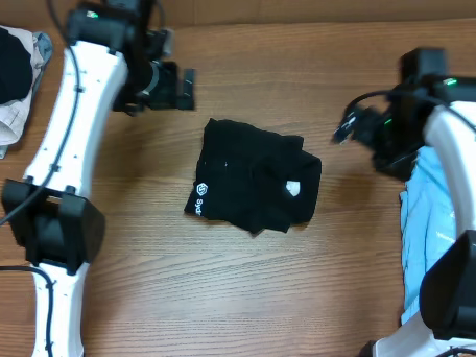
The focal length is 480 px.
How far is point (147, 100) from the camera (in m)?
0.721
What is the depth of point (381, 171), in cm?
82.0
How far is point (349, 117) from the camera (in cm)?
76.0
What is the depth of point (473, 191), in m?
0.481
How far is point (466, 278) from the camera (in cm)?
44.5
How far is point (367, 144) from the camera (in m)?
0.734
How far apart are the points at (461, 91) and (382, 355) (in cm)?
36.2
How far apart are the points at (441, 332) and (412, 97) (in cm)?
28.0
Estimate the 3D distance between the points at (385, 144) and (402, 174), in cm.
8.0
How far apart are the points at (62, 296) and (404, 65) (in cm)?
56.7
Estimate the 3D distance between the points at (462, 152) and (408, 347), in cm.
24.7
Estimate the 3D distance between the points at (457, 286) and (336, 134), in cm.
35.6
